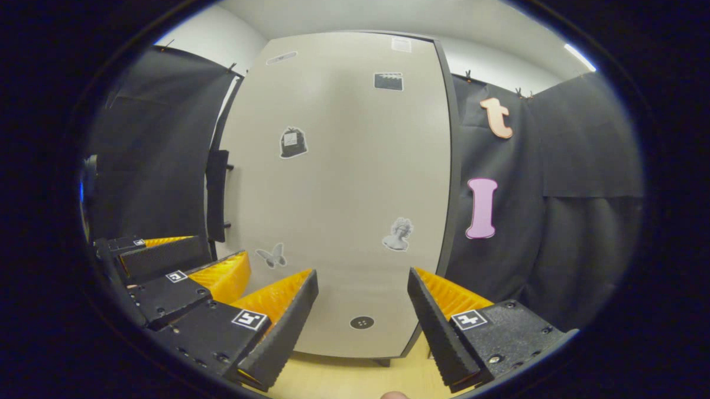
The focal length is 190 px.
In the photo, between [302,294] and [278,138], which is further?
[278,138]

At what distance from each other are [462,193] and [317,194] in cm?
67.3

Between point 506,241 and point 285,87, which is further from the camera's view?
point 506,241

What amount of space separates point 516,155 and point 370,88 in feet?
2.783

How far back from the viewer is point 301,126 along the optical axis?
228 millimetres

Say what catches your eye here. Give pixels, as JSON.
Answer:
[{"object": "handle", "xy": [217, 195]}, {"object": "door", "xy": [339, 289]}]

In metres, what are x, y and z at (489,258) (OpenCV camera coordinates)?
(0.588, 0.298, 0.642)

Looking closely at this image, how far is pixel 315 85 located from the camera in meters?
0.229

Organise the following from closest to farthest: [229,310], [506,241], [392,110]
[229,310] → [392,110] → [506,241]

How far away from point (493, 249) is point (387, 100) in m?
0.809

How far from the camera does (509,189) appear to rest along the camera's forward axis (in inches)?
25.14

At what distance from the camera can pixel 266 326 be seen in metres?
0.061

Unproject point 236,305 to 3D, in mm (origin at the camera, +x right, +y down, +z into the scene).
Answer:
(-69, 69, 76)

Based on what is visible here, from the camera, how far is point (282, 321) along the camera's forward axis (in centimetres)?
7.1

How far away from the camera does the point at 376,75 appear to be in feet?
0.740

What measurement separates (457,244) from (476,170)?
0.367 meters

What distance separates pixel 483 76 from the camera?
2.207 ft

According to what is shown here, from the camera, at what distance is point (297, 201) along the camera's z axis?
9.01 inches
